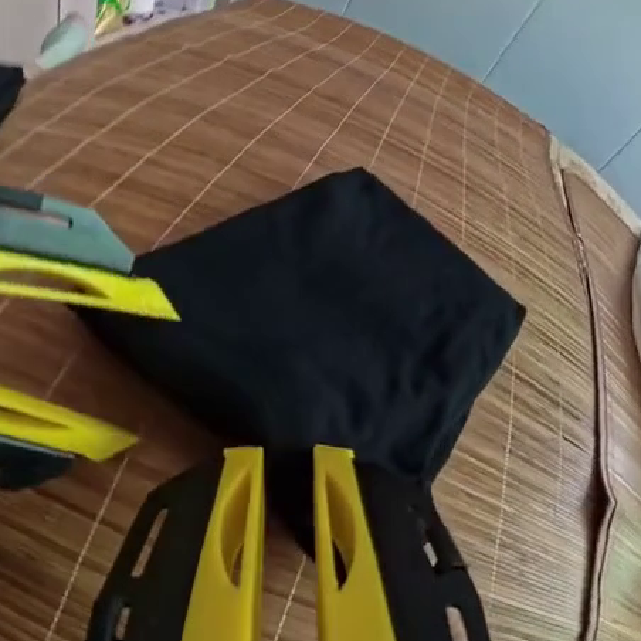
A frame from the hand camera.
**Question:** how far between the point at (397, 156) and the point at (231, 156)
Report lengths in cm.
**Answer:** From the point at (397, 156) to the point at (231, 156) it is 21.8 centimeters.

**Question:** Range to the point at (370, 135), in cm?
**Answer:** The camera sees the point at (370, 135) at a depth of 52.0 centimeters.

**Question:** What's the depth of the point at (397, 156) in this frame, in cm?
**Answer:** The range from the camera to the point at (397, 156) is 50.5 centimeters.

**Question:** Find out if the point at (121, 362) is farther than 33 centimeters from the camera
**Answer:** no

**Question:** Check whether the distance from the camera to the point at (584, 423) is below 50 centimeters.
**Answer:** yes

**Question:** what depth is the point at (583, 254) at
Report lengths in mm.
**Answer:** Looking through the camera, the point at (583, 254) is about 577 millimeters away.

